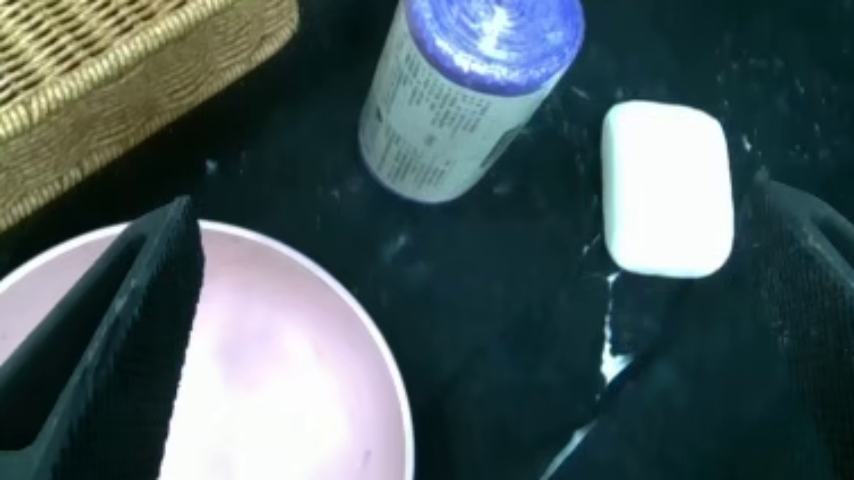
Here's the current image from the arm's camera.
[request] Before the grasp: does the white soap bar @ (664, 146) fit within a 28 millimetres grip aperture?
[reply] no
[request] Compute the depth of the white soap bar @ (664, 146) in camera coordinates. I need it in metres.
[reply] about 0.356 metres
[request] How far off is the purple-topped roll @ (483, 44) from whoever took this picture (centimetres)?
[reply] about 24.0 centimetres
